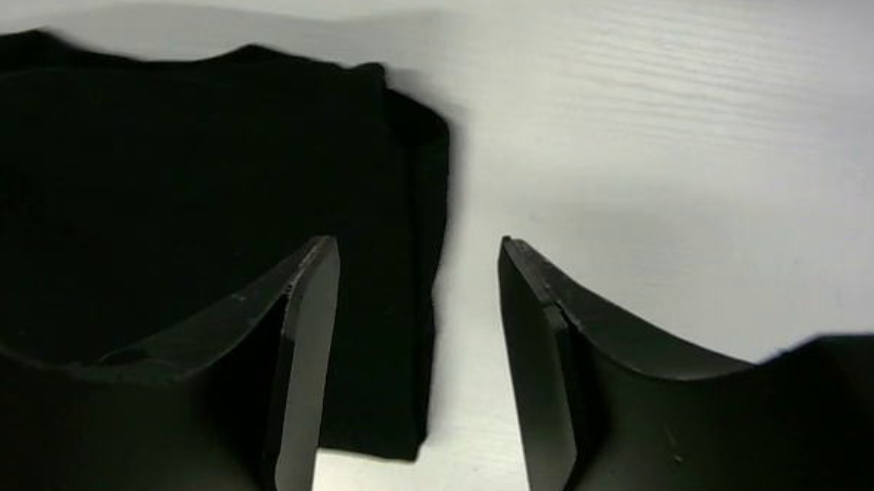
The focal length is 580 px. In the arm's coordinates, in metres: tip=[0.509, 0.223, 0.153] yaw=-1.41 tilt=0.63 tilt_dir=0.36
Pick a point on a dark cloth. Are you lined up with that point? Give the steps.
Dark cloth: pixel (127, 192)
Where the gripper would land, going straight down: (461, 139)
Error right in the picture ≈ -0.179 m
Error up in the picture ≈ -0.031 m
Picture right, in the arm's axes = (cos(yaw), sin(yaw)) = (cos(-1.41), sin(-1.41)) = (0.160, -0.987)
Picture up, in the arm's axes = (-sin(yaw), cos(yaw)) = (0.987, 0.160)
Move = error right × picture right + error up × picture up = -0.179 × (0.160, -0.987) + (-0.031) × (0.987, 0.160) = (-0.059, 0.172) m
Target = tip + move = (0.509, 0.223) + (-0.059, 0.172) = (0.450, 0.395) m
Distance to move = √((-0.059)² + 0.172²) = 0.182 m
Lined up (within 0.02 m)? 0.182 ≥ 0.02, so no
